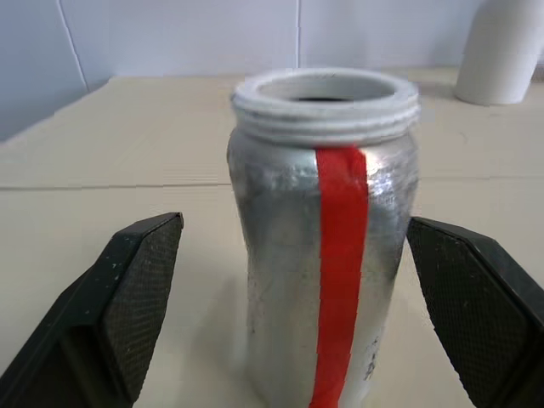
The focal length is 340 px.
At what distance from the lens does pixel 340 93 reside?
0.079 meters

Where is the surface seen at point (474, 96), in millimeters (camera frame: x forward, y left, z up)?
(399, -244, 131)

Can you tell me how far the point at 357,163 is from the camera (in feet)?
0.215

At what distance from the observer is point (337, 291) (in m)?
0.075

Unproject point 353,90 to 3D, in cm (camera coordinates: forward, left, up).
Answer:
(7.9, -1.9, 2.7)

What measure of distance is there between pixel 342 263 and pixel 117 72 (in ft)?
2.266

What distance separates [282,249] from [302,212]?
0.010 m

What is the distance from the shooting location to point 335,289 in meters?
0.074

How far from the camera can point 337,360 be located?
0.089 m

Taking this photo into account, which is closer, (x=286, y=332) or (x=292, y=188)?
(x=292, y=188)

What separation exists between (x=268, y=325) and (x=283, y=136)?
0.177ft

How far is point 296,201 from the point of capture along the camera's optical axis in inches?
2.63

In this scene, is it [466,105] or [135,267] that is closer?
[135,267]

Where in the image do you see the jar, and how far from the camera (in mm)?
(322, 246), 70 mm

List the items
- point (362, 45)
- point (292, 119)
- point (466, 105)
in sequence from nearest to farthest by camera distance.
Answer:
point (292, 119) → point (466, 105) → point (362, 45)

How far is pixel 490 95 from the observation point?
39.0 cm

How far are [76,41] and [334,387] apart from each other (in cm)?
72.9

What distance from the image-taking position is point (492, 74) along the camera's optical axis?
0.392 meters
